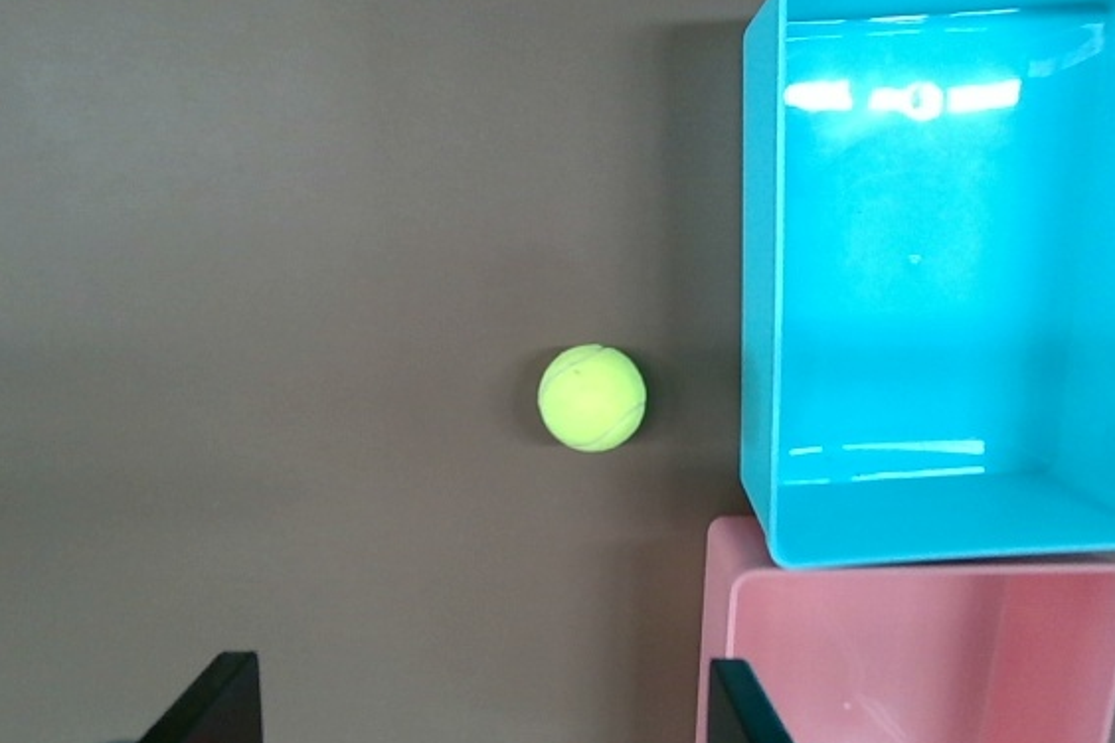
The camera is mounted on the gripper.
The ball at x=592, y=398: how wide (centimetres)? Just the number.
6.6
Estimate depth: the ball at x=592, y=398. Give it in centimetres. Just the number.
44.5
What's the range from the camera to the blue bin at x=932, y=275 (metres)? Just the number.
0.496
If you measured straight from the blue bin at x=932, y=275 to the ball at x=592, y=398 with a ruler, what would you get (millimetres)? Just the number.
244
